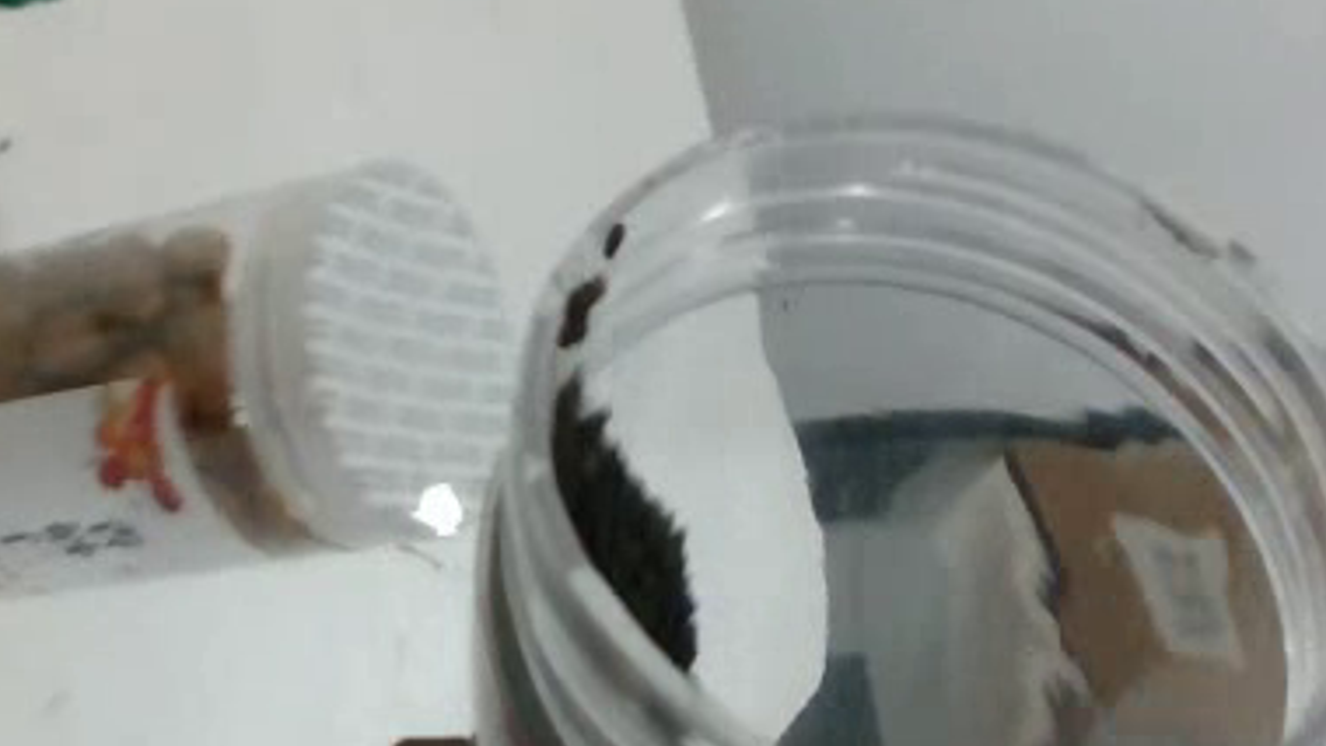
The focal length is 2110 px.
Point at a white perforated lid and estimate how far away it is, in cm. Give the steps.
Location: (379, 358)
Opposite edges: (334, 180), (413, 536)
Size in the image = √((413 − 334)² + (536 − 180)²) = 365 px
Real size ≈ 5.9 cm
Depth = focal length × real size / size in the image = 2110 × 5.9 / 365 = 34.1 cm
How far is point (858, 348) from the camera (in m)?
0.186
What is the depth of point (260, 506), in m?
0.347
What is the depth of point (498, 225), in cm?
61.6
